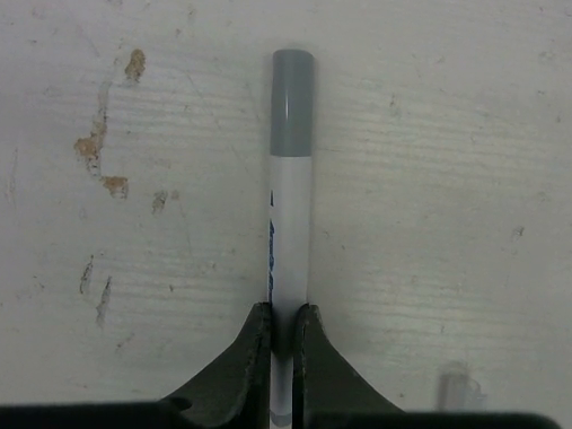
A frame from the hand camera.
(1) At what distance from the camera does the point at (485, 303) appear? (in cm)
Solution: I'd say 14.9 cm.
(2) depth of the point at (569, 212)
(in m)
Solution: About 0.142 m.
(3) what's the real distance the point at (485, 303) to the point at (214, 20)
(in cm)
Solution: About 12.8 cm, straight-line.
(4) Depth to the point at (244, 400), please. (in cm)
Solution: Depth: 7.3 cm.
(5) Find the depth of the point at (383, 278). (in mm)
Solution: 149 mm from the camera.
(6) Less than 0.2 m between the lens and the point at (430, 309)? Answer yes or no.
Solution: Yes.
